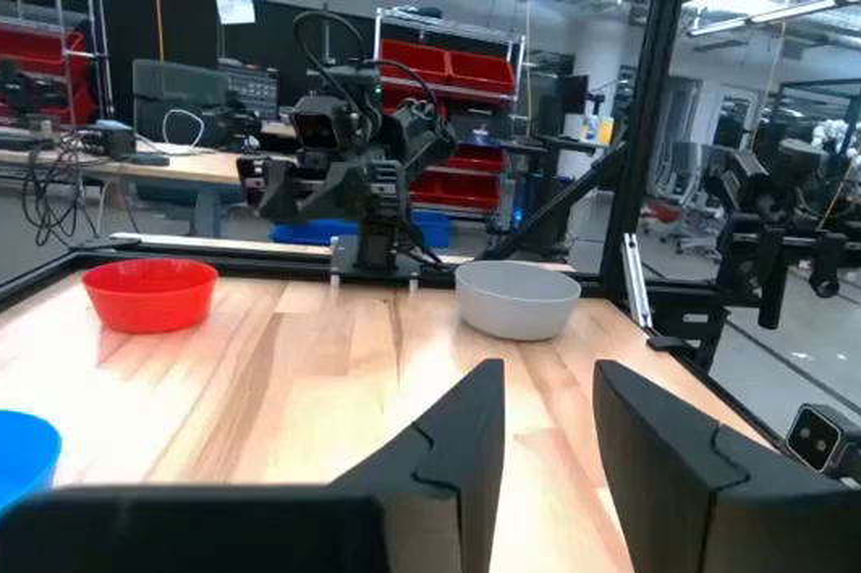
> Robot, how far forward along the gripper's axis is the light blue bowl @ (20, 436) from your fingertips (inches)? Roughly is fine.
The light blue bowl @ (20, 436) is 6 inches ahead.
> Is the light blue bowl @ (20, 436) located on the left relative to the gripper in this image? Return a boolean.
True
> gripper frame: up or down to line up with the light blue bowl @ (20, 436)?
To aim directly at the light blue bowl @ (20, 436), the end effector must shift, in its own frame, down.
